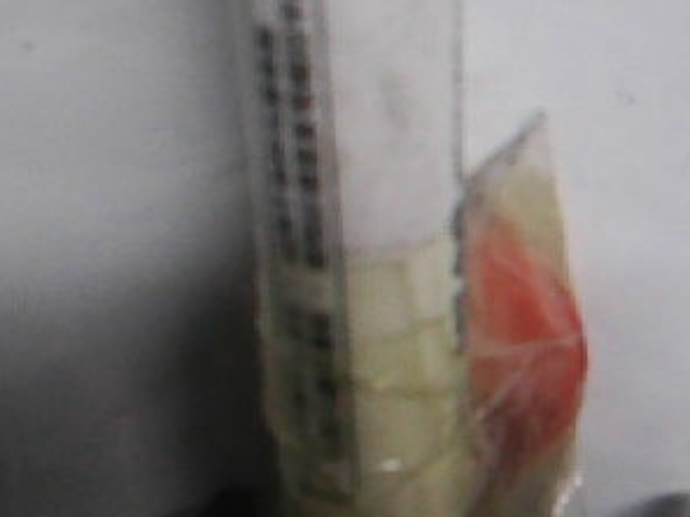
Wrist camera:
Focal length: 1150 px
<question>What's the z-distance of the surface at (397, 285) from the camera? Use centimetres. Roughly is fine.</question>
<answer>8</answer>
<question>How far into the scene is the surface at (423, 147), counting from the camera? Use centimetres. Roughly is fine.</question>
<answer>8</answer>
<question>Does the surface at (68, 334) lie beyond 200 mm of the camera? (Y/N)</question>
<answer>N</answer>
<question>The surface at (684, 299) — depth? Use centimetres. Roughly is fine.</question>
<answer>11</answer>
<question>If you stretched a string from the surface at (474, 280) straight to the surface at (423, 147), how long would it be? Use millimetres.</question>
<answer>20</answer>
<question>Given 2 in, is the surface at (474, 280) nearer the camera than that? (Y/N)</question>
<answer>N</answer>
